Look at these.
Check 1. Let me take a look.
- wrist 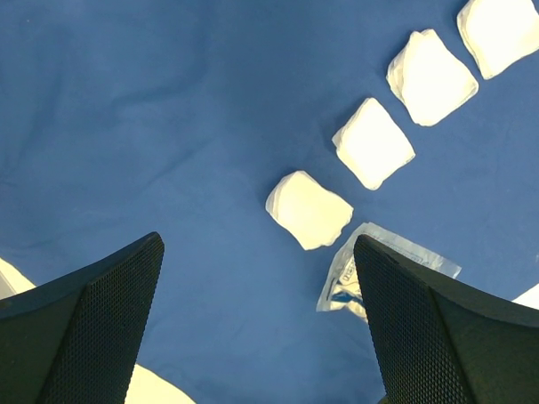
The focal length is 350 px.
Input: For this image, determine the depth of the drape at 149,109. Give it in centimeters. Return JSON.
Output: {"answer_cm": 29.6}
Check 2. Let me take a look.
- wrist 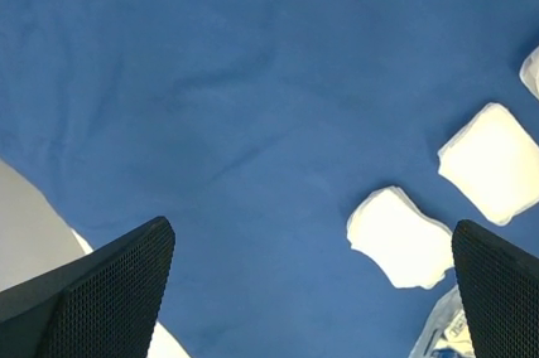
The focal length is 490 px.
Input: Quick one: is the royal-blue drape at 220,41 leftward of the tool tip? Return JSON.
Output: {"answer": true}
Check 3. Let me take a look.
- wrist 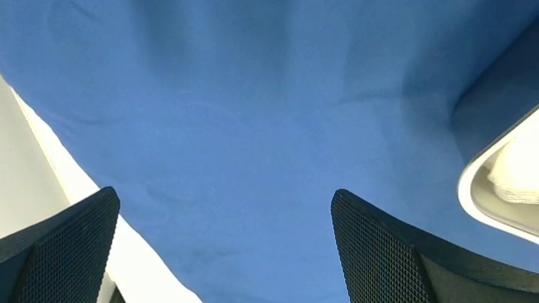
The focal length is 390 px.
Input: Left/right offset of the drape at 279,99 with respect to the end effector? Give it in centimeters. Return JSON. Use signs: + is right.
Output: {"right_cm": 2.6}
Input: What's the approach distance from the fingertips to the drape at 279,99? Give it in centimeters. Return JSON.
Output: {"answer_cm": 5.7}
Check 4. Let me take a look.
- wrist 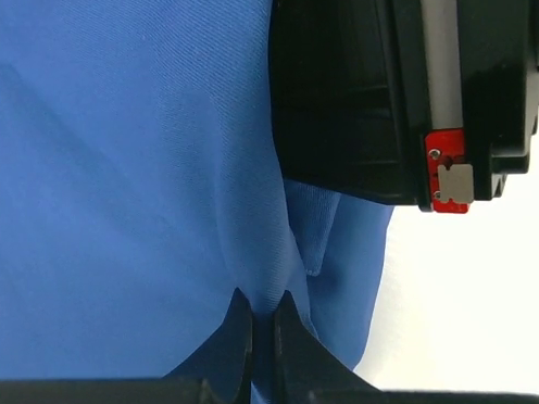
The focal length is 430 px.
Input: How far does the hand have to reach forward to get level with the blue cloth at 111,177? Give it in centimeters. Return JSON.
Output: {"answer_cm": 4.2}
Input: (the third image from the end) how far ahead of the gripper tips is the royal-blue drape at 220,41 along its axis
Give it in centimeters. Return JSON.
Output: {"answer_cm": 19.5}
